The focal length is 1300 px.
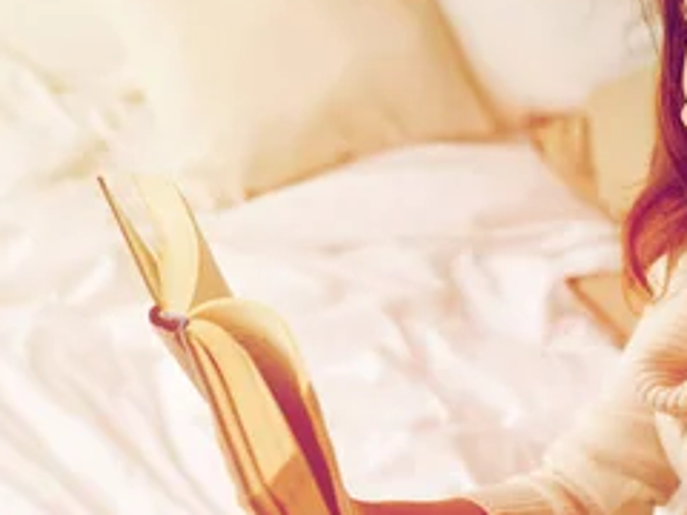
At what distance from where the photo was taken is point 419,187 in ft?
5.01

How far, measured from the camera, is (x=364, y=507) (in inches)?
35.5

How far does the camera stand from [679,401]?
0.86 metres

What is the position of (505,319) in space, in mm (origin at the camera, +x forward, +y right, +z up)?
(1373, 172, -65)

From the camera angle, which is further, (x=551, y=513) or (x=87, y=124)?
(x=87, y=124)

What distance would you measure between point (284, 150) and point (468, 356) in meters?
0.38

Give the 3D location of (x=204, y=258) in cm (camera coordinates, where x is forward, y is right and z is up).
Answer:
(75, -8, 0)

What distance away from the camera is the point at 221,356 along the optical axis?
2.11 feet

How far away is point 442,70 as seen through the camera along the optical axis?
1632 millimetres

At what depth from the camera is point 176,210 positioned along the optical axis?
0.78 meters

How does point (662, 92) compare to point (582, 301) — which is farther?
point (582, 301)

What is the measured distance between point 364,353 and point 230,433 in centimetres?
65

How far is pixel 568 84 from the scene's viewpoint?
164cm

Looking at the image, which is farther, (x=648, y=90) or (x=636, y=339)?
(x=648, y=90)

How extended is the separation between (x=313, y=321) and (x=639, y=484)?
44 cm

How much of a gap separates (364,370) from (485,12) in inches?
23.5

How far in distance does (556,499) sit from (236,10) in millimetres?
806

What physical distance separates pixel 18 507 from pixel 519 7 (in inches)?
34.8

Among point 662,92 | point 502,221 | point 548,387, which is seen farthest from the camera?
point 502,221

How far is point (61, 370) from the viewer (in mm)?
1269

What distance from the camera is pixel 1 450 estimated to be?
1.17 m

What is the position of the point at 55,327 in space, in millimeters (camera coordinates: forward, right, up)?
(1314, -278, -68)

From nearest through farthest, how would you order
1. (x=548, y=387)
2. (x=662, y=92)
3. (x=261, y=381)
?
(x=261, y=381) < (x=662, y=92) < (x=548, y=387)
